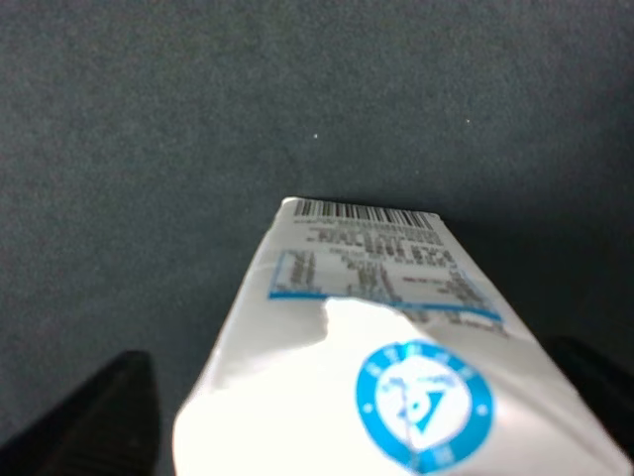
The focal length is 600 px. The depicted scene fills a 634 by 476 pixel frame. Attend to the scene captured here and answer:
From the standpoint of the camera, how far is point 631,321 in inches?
6.24

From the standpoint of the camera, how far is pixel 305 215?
13.7cm

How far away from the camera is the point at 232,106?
0.151 metres

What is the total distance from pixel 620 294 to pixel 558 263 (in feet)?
0.060

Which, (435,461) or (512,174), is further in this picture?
(512,174)

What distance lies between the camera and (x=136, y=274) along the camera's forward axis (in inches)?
6.36

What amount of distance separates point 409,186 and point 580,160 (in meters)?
0.042

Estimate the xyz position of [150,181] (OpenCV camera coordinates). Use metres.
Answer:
(-0.043, -0.014, 0.156)

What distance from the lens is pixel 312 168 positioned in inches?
6.02

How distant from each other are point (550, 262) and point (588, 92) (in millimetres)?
43

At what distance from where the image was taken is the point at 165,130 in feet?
0.501

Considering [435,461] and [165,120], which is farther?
[165,120]

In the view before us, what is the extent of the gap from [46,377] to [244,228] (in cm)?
7.1

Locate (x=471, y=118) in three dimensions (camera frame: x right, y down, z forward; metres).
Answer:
(0.038, -0.028, 0.149)

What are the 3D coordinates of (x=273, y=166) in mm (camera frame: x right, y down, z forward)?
(-11, -17, 153)

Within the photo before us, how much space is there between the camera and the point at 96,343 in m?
0.167

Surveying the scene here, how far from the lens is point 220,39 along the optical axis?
147 mm

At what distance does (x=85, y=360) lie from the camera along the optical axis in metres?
0.168

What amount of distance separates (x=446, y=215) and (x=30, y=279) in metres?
0.112

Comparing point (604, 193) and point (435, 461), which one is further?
point (604, 193)

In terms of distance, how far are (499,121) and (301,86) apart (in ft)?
0.162
